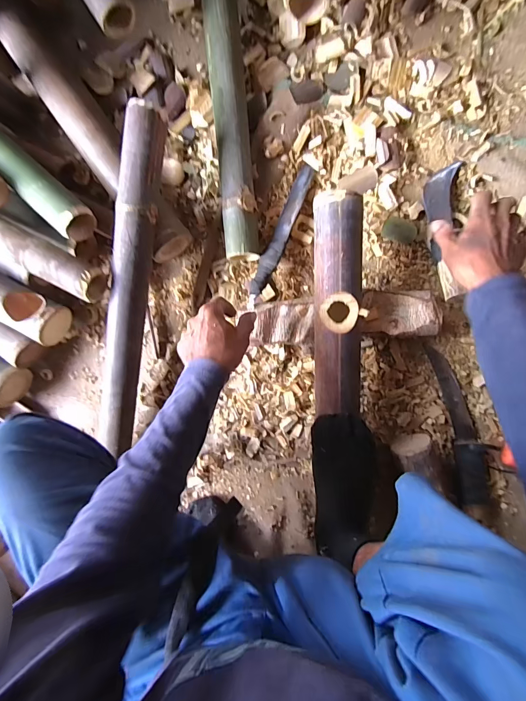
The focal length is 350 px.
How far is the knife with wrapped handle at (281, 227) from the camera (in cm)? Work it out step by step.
Edge pixels: (311, 167), (248, 307)
Real size ~ 26.4 cm
Size in pixels = sqrt((311 - 248)**2 + (307 - 167)**2) = 154 px
Depth = focal length * real size / size in pixels = 350 * 26.4 / 154 = 60.0 cm
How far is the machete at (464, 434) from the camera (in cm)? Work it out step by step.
Edge pixels: (437, 350), (473, 507)
Real size ~ 27.3 cm
Size in pixels = sqrt((473 - 437)**2 + (507 - 350)**2) = 161 px
Depth = focal length * real size / size in pixels = 350 * 27.3 / 161 = 59.3 cm
